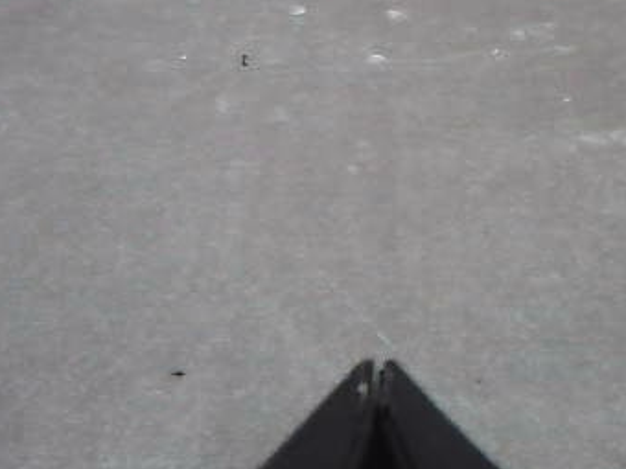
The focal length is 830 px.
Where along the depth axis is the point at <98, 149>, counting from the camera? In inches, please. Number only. 15.3
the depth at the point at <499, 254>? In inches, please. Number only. 13.1
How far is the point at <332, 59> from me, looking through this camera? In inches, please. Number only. 18.9
